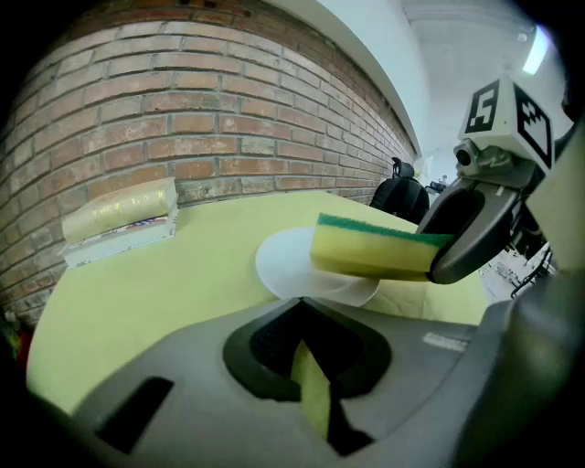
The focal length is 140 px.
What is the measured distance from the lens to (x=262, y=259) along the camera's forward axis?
163 mm

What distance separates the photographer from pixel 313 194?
52.4 cm

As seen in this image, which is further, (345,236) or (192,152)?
(192,152)

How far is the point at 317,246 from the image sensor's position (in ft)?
0.32

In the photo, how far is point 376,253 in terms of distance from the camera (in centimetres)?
8.9

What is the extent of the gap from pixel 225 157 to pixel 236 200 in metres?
0.12

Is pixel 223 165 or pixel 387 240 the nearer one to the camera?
pixel 387 240

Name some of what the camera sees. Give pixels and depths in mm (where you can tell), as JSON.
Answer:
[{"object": "table cover", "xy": [311, 398]}, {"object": "plate", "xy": [285, 268], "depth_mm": 157}, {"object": "sponge", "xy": [375, 249], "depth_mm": 89}]

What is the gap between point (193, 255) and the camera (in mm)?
163

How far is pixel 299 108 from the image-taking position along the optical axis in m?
0.38

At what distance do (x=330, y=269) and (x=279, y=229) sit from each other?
15.3cm

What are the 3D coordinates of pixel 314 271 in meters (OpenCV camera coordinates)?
(0.023, 0.047, 0.160)

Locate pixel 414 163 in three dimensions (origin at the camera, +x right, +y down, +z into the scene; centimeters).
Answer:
(211.8, -123.0, 184.9)

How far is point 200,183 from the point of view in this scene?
1.022ft

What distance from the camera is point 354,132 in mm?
606

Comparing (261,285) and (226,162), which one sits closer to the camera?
(261,285)

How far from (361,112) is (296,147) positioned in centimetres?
51.8

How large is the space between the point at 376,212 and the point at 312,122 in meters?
0.40
